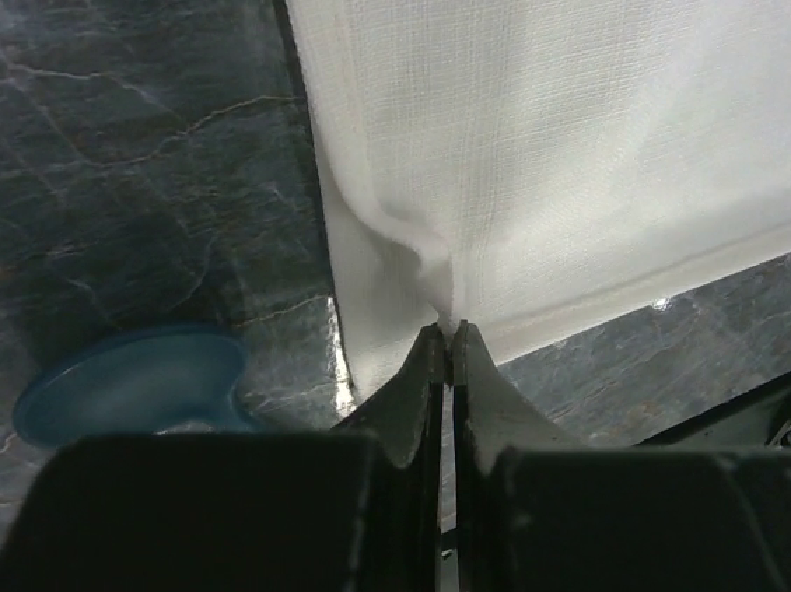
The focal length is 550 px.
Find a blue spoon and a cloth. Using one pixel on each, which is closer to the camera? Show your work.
Blue spoon: at (150, 381), depth ≈ 10.8 cm
Cloth: at (577, 125), depth ≈ 14.1 cm
Compare the depths: 10.8 < 14.1
Closer: blue spoon
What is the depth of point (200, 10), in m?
0.086
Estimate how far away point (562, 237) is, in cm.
16.5
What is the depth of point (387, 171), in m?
0.122
